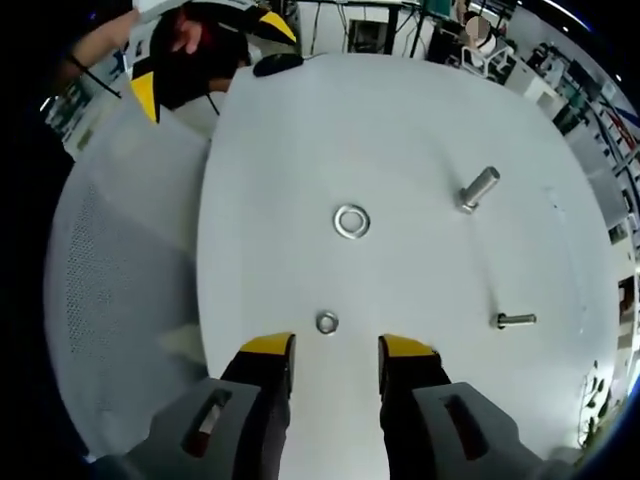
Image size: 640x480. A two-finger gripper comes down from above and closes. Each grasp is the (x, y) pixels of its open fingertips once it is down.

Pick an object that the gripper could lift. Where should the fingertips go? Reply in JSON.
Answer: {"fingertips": [[461, 169], [494, 209]]}

